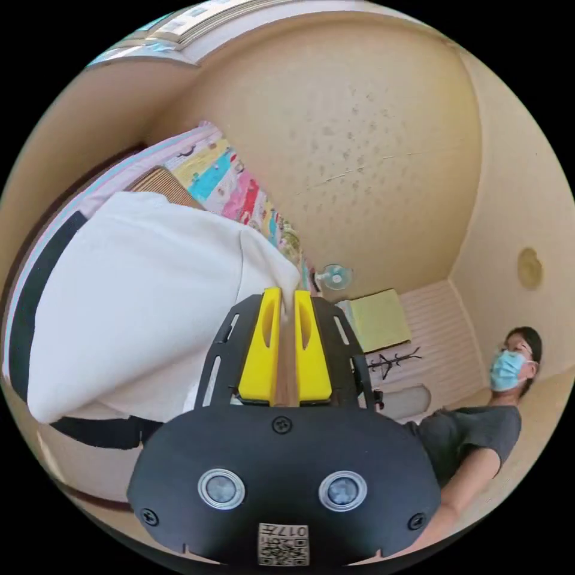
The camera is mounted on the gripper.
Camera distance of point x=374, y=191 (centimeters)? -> Approximately 134.6 centimeters.
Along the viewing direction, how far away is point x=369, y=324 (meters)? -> Approximately 2.702 meters.
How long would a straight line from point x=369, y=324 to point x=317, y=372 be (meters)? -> Approximately 2.997 meters.
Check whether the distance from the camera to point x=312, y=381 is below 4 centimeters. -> Nope.
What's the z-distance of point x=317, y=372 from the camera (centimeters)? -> Approximately 7.0 centimeters.
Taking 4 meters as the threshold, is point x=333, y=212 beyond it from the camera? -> Nope.
